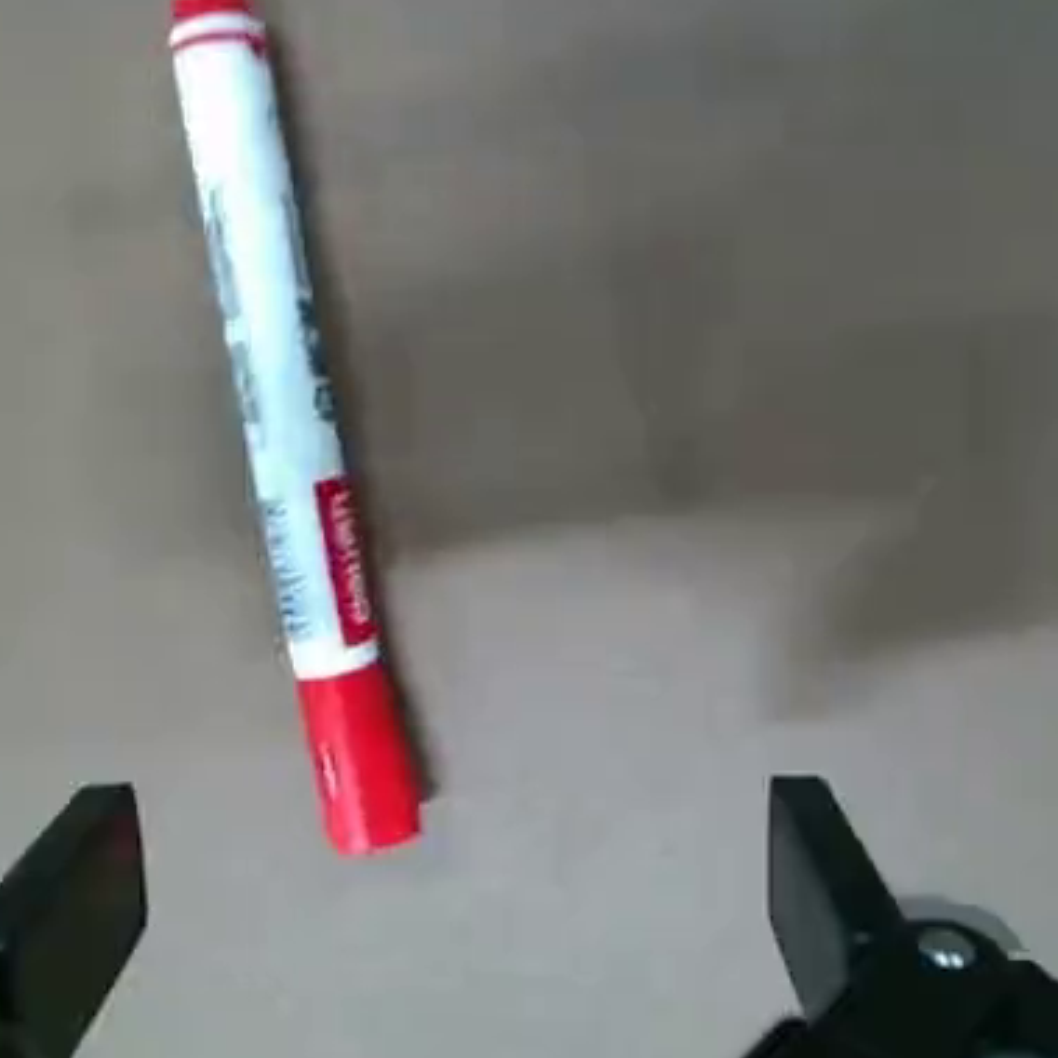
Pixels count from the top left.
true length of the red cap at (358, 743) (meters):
0.029
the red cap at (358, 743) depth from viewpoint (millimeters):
179
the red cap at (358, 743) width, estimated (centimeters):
1.6
